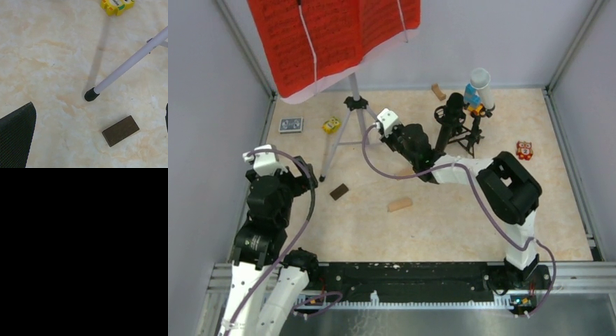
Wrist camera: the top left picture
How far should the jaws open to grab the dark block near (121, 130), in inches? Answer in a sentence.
The span of the dark block near (121, 130) from edge to edge is 1.2 in.
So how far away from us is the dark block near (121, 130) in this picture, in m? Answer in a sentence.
Along the camera's viewing axis, the dark block near (121, 130) is 0.388 m out.
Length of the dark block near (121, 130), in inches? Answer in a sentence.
In the real world, the longest dimension of the dark block near (121, 130) is about 2.4 in.
